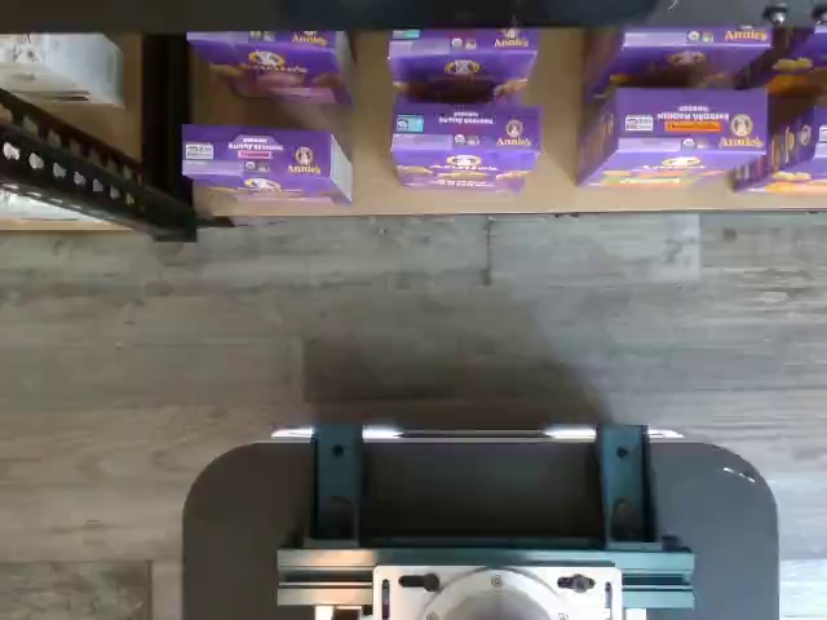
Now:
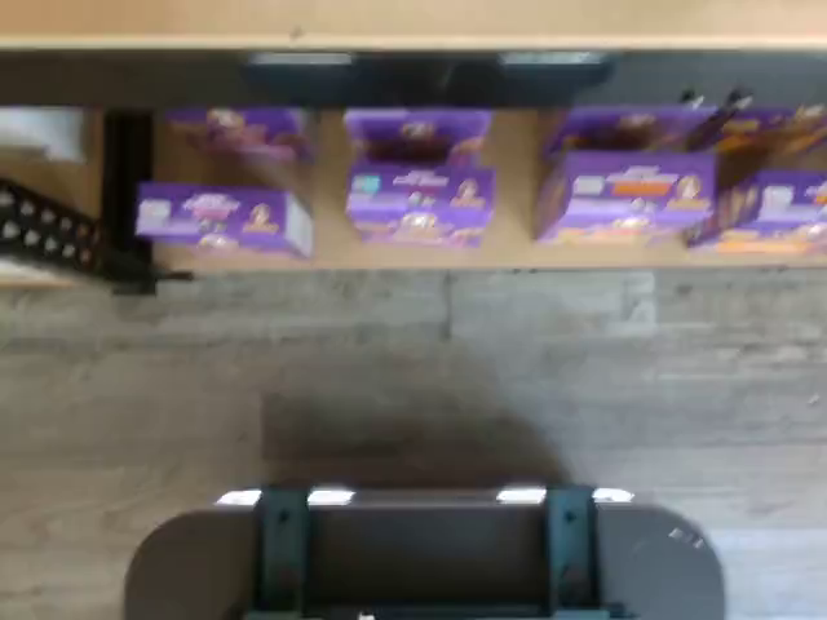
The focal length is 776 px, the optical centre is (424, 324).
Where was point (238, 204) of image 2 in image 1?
[280, 146]
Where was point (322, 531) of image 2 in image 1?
[375, 465]
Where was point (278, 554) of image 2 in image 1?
[332, 488]
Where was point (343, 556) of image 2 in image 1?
[394, 491]
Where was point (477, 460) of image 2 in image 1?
[517, 404]
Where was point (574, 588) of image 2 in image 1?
[627, 522]
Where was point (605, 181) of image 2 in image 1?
[656, 119]
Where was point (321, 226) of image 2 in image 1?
[360, 171]
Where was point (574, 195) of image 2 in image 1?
[623, 134]
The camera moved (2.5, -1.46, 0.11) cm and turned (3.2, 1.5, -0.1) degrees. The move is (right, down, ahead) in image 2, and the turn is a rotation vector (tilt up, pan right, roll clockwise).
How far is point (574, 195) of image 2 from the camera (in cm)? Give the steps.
In image 1: (623, 134)
Lens distortion: small
Corrected for the turn = (623, 134) rotated by (-3.2, -1.5, 0.1) degrees = (600, 181)
Disparity in x = 600 - 574 = 26 px
Pixels from centre = 600 - 424 = 176 px
Depth = (focal length * move right - pixels from centre * move ahead) / disparity = (776 * 2.5 - 176 * 0.11) / 26 = (1940 - 19.36) / 26 = 1920.64 / 26 = 73.9 cm
